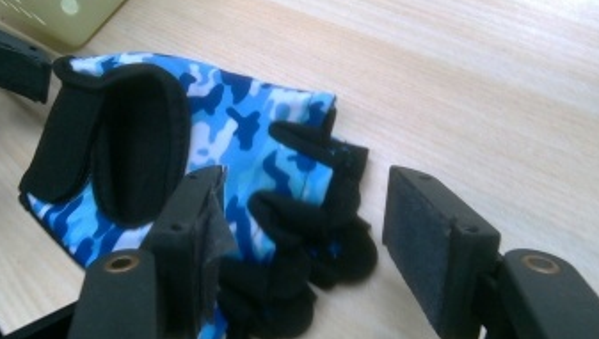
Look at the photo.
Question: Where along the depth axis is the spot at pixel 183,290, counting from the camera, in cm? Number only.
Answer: 6.9

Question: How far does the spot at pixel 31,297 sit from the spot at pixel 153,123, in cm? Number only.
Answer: 9.2

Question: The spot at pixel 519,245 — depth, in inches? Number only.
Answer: 4.8

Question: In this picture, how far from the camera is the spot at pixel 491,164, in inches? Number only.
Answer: 5.3

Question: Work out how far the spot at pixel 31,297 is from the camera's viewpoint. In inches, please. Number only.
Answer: 5.9

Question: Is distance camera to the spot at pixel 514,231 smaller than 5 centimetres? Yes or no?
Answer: No.

